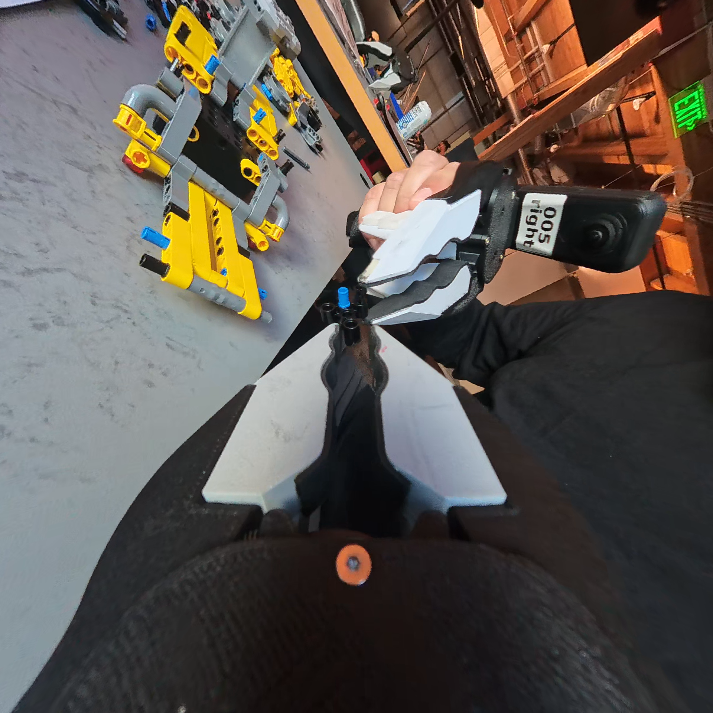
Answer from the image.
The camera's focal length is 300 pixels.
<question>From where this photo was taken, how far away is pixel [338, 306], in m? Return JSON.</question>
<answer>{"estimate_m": 0.148}</answer>
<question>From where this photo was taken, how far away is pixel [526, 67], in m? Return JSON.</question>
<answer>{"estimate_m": 4.913}</answer>
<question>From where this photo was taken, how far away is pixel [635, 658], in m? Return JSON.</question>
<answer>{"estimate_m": 0.044}</answer>
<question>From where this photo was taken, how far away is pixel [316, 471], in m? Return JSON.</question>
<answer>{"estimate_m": 0.070}</answer>
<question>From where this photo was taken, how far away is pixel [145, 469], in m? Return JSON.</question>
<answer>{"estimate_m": 0.093}</answer>
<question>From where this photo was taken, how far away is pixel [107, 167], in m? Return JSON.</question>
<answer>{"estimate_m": 0.129}</answer>
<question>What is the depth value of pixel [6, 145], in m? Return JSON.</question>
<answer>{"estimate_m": 0.100}</answer>
